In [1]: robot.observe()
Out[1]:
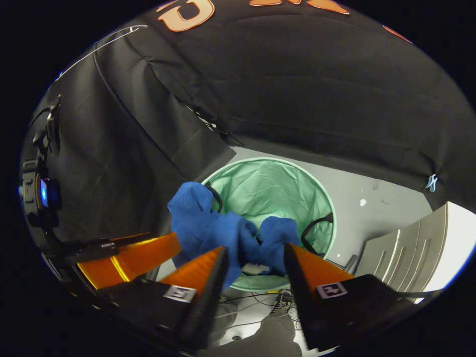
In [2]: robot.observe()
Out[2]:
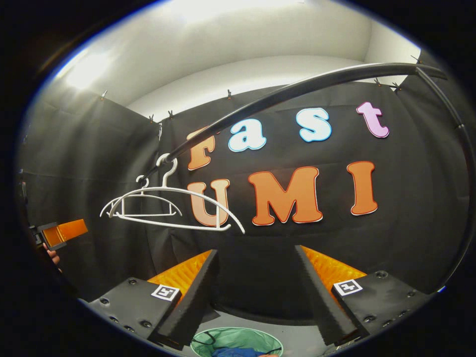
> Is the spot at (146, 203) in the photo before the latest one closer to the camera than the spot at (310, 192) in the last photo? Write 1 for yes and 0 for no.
0
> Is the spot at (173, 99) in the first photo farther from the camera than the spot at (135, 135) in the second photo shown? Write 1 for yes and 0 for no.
0
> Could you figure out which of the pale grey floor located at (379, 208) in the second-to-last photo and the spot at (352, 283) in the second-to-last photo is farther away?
the pale grey floor located at (379, 208) in the second-to-last photo
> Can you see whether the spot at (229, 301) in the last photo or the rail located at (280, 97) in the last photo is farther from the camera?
the spot at (229, 301) in the last photo
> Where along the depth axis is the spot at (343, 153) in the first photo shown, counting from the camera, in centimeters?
75.3 cm
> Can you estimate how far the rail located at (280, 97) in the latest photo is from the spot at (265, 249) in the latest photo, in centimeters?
85.8 cm
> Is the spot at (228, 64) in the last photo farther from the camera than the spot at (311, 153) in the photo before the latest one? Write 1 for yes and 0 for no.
1
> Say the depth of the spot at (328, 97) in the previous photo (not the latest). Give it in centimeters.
50.8 cm
